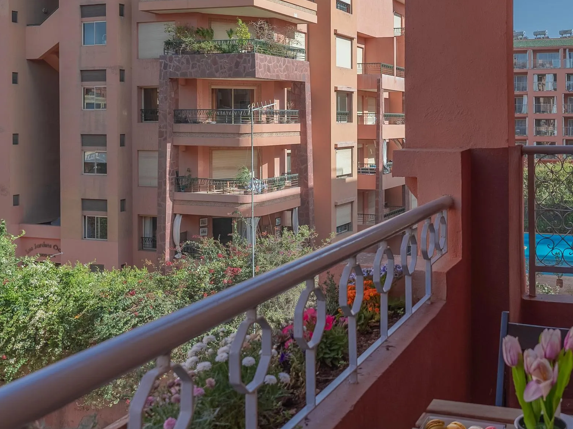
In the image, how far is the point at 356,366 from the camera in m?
2.29

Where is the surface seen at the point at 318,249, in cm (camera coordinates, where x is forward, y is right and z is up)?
(188, 8, -9)

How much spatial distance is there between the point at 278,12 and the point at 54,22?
7.22 metres

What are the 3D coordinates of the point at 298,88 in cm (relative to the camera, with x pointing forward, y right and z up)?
(2144, 38, 366)

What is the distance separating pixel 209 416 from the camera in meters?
1.92

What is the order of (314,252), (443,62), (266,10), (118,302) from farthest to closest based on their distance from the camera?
(266,10) → (118,302) → (443,62) → (314,252)

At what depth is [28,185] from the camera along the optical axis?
79.1 ft

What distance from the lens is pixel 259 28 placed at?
20572 mm

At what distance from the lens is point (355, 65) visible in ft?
78.9

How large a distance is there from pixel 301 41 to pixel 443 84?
1931 cm

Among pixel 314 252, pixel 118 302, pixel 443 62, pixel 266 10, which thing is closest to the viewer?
pixel 314 252

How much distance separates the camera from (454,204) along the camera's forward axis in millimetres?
3392

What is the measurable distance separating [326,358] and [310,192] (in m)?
19.3

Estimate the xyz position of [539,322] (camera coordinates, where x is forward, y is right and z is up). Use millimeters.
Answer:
(3894, 1345, -570)

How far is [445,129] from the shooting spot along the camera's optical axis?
11.9ft

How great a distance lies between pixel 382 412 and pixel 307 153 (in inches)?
773

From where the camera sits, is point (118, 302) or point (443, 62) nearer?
point (443, 62)

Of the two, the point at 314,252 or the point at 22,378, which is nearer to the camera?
the point at 22,378

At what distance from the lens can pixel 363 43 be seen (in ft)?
83.4

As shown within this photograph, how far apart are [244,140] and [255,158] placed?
3.33ft

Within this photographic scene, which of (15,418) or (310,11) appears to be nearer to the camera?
(15,418)

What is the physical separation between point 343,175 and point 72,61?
8.80 metres

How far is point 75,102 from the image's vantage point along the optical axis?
22.2 metres
